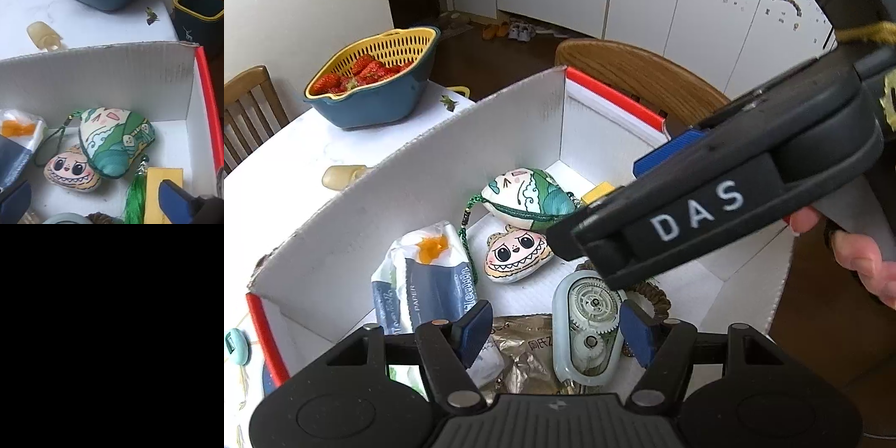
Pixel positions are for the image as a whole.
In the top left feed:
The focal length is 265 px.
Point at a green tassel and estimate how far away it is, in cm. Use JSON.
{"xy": [132, 221], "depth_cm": 20.2}
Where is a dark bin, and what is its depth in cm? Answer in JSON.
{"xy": [203, 17], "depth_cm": 99.3}
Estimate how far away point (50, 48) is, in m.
0.36
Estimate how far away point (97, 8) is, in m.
0.39
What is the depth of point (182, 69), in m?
0.20
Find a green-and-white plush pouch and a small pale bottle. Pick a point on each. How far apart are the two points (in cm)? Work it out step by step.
Green-and-white plush pouch: pixel (116, 143), depth ≈ 21.2 cm
Small pale bottle: pixel (44, 35), depth ≈ 36.2 cm
Offset across the image ≈ 16.9 cm
Depth offset = 36.2 − 21.2 = 15.0 cm
Straight-line distance = √(offset across the image² + depth offset²) = √(16.9² + 15.0²) = 22.6 cm
